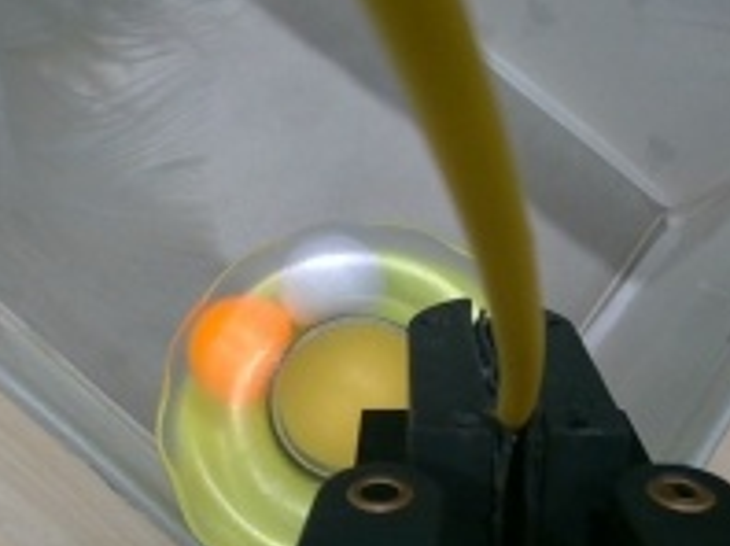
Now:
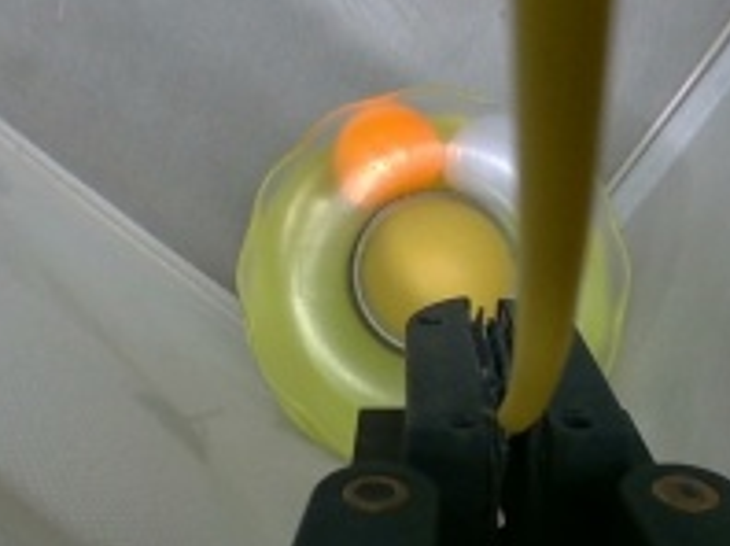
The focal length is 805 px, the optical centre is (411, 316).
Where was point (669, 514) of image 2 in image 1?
on the gripper
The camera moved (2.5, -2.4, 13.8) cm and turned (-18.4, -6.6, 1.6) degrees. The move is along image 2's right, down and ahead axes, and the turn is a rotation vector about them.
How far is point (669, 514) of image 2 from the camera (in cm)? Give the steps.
Match in image 1: it moves with the camera, so can't triangulate
Depth by eye ~ 7.0 cm
